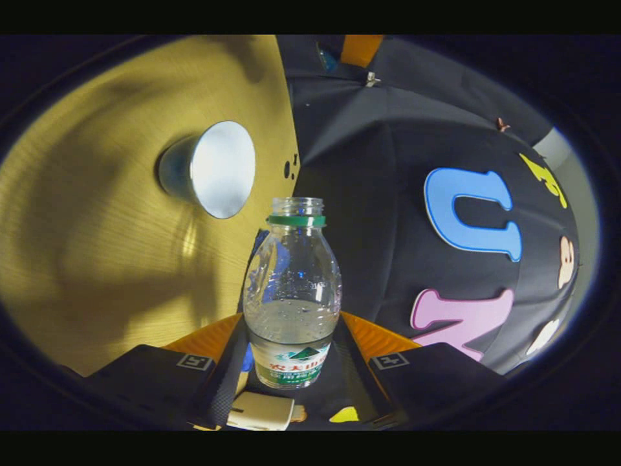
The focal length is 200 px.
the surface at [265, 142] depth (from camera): 29.8 centimeters
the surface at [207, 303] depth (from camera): 18.6 centimeters
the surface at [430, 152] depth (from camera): 45.2 centimeters
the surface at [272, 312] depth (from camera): 10.2 centimeters
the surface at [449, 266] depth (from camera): 37.4 centimeters
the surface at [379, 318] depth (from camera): 37.2 centimeters
